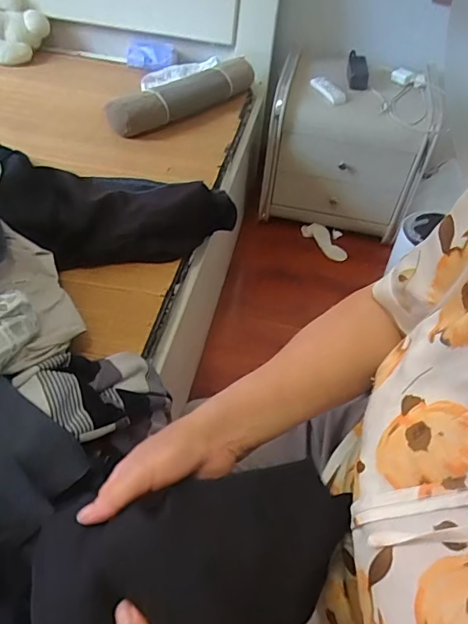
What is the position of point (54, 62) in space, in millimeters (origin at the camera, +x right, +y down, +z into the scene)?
(-583, -813, 1543)

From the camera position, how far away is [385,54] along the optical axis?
4.943 feet

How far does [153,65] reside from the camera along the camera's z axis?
5.011 feet

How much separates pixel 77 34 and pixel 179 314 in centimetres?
128.8

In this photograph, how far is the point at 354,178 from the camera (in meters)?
1.518

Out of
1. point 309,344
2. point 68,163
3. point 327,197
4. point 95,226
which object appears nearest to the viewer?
point 309,344

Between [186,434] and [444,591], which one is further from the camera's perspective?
[186,434]

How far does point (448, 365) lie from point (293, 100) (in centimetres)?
134.1

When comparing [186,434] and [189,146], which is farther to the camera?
[189,146]

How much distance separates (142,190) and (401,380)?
33.87 inches

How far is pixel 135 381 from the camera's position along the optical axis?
0.736 metres

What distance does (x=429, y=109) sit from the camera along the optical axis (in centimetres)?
142.9

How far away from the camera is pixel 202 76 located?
1.356 metres

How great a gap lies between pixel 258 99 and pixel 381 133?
410mm

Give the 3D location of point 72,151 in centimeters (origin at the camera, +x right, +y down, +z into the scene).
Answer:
(-41.9, -41.7, 122.9)

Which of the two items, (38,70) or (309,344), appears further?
(38,70)

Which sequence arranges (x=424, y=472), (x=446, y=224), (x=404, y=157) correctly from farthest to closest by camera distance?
(x=404, y=157) → (x=446, y=224) → (x=424, y=472)

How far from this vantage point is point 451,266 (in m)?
0.348

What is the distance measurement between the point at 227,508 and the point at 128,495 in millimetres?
76

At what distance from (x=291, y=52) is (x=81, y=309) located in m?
1.186

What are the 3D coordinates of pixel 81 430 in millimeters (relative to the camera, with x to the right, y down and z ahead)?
(-199, 156, 624)

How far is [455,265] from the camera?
1.128 feet

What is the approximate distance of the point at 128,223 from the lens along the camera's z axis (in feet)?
3.003
